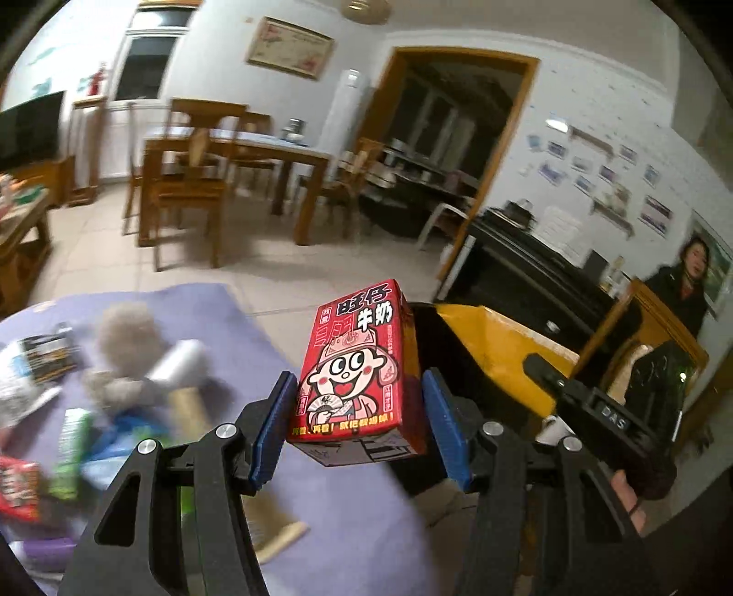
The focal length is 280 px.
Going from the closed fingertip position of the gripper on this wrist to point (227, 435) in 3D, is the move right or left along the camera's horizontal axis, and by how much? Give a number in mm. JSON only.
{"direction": "left", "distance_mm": 36}

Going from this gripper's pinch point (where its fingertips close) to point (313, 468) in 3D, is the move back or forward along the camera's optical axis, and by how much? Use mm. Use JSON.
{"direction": "forward", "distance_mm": 70}

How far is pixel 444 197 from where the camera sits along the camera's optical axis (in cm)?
389.0

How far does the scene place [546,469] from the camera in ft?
0.18

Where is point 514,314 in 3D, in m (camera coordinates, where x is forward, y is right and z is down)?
(1.429, 0.865, 0.045)

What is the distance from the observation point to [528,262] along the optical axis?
1.57 metres

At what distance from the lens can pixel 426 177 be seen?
3898 mm

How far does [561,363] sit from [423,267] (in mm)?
2826

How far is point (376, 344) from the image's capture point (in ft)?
0.34

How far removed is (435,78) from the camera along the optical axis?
330.0cm

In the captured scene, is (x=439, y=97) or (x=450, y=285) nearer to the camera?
(x=450, y=285)

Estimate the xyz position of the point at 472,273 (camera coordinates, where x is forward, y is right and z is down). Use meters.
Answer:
(2.270, 0.949, -0.287)

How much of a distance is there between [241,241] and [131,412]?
212.5 cm

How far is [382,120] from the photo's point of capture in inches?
136.81

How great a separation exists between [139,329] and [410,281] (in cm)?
245.0

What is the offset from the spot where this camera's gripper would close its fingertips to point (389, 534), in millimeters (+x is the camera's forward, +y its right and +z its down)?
(33, 23, 139)

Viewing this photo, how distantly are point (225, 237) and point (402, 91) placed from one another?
3.38m

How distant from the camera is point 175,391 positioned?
18.1 cm

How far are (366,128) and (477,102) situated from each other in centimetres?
209.2

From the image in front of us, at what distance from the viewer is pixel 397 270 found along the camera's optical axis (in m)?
2.63

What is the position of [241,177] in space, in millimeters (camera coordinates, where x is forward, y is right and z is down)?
(3102, -1509, -1641)

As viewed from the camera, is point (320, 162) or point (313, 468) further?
point (320, 162)

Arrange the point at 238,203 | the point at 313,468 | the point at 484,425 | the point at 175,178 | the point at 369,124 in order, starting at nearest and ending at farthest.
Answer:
the point at 484,425 < the point at 313,468 < the point at 175,178 < the point at 238,203 < the point at 369,124

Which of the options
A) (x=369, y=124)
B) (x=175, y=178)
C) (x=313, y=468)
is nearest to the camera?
(x=313, y=468)

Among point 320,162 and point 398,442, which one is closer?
point 398,442

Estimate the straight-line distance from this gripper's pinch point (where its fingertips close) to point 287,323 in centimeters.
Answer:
142.5

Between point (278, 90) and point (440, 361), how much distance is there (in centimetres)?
373.3
